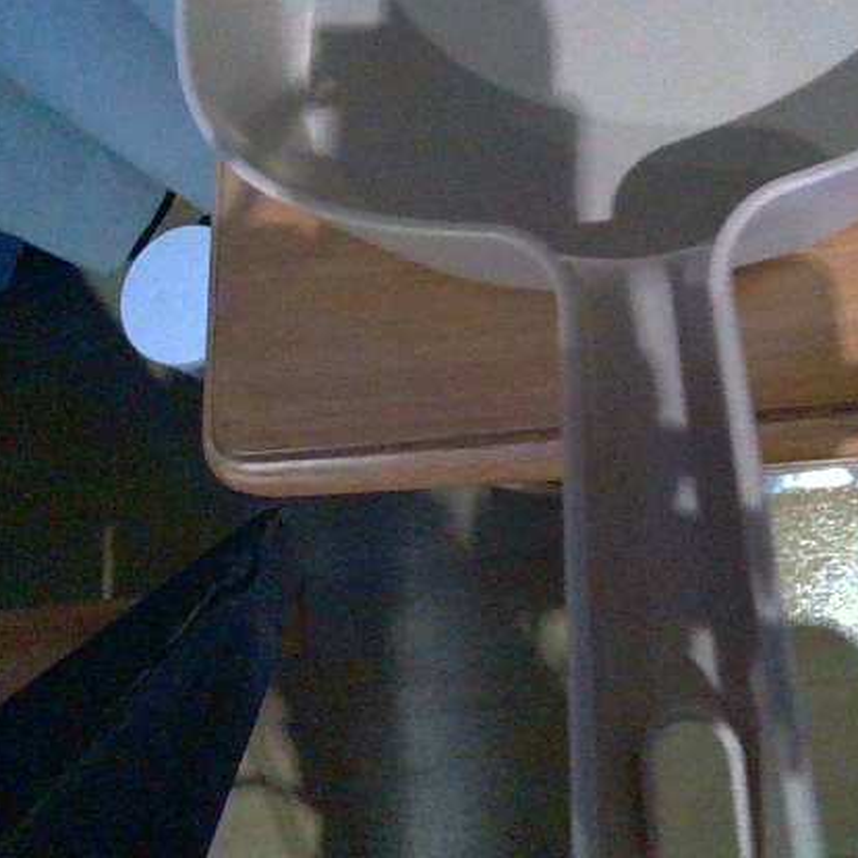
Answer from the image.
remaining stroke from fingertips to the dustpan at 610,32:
0.17 meters
